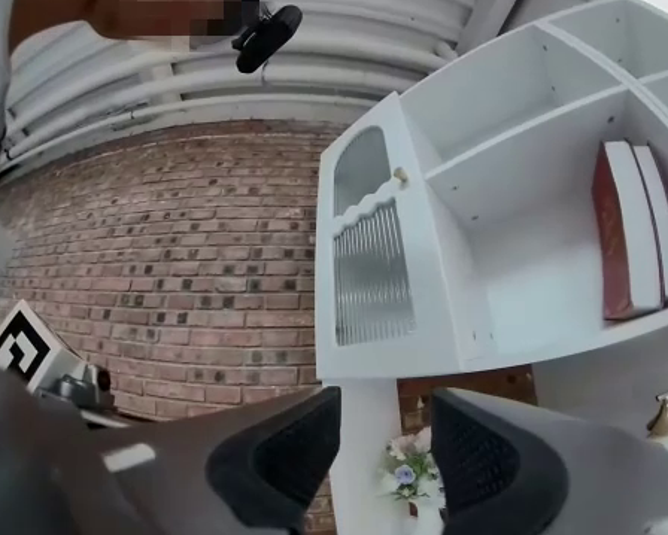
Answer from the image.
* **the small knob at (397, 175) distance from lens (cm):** 36.9
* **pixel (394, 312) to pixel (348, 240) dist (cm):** 20.1
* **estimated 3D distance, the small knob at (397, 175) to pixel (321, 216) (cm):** 25.1
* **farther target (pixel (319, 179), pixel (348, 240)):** pixel (319, 179)
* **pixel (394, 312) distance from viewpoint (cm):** 33.1
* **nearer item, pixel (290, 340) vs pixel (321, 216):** pixel (321, 216)
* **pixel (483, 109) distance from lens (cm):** 46.1
